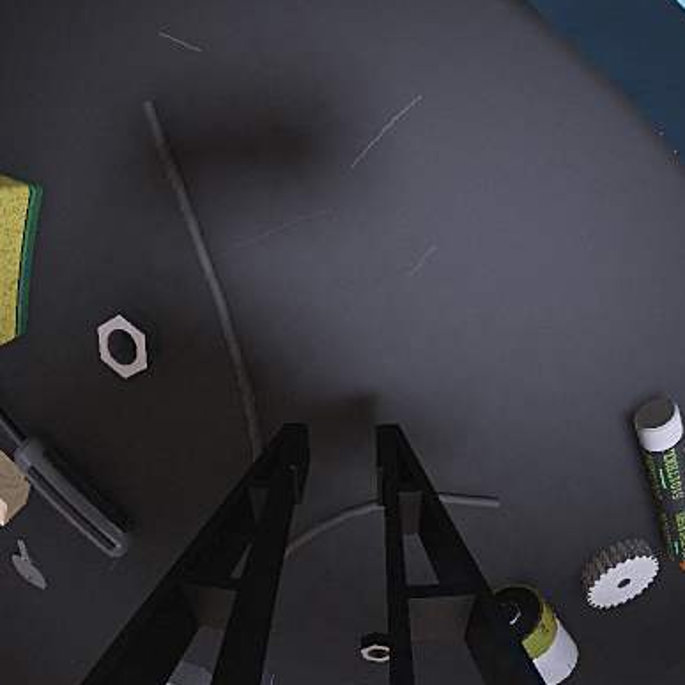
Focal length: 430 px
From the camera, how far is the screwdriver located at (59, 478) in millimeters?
The depth is 151 millimetres.
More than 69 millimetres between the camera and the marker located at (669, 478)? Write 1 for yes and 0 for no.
1
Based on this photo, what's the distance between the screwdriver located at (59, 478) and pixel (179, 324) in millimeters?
About 94 millimetres apart.
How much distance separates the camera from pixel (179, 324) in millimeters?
Roughly 137 millimetres from the viewpoint.
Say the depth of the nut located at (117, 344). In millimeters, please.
The camera is 137 millimetres from the nut located at (117, 344).
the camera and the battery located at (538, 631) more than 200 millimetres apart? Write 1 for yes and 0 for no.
0
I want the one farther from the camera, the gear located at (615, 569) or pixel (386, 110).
That's the gear located at (615, 569).
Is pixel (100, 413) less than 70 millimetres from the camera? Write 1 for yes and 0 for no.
0
